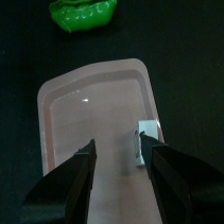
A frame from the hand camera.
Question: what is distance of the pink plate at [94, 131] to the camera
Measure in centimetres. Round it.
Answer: 20 cm

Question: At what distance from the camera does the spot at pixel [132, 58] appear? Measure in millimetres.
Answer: 208 mm

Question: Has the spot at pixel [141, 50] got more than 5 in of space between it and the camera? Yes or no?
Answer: yes

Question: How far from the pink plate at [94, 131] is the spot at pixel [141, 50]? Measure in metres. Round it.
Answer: 0.10 m

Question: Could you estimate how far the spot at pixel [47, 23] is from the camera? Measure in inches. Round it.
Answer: 9 in

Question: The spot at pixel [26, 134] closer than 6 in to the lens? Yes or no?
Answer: no

